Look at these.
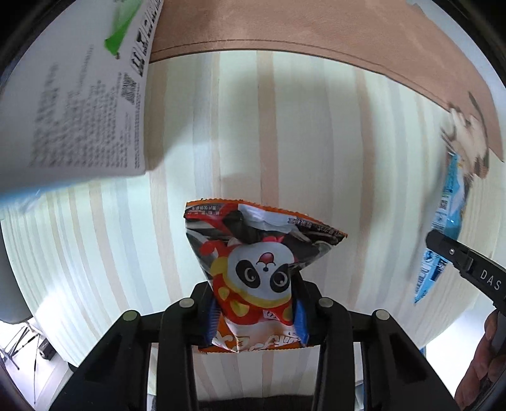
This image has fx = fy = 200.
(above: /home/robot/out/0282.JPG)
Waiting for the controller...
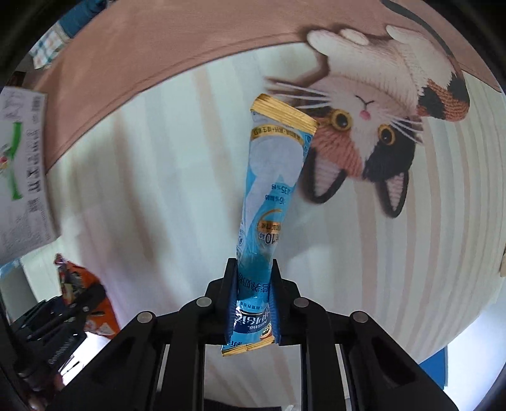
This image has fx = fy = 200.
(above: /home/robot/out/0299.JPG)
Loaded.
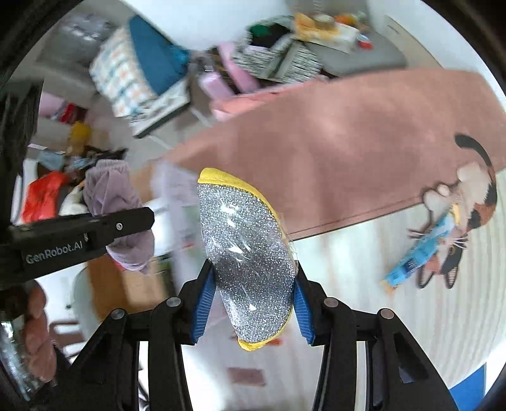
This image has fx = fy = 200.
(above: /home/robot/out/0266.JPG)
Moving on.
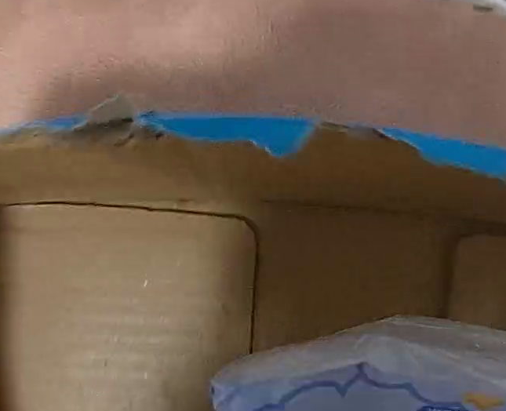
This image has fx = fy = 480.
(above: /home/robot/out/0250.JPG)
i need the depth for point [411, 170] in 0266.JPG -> ~203 mm.
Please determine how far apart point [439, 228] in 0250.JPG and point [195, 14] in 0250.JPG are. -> ~145 mm.
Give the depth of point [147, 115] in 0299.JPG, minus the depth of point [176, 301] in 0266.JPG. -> 63 mm.
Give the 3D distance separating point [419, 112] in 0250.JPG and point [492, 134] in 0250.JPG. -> ~35 mm.
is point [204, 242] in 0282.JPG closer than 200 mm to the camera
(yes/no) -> Yes.
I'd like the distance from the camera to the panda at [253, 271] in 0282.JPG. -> ~83 mm.
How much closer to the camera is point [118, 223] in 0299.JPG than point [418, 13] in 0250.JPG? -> 41 mm.
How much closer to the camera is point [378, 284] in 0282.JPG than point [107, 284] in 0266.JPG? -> 204 mm.
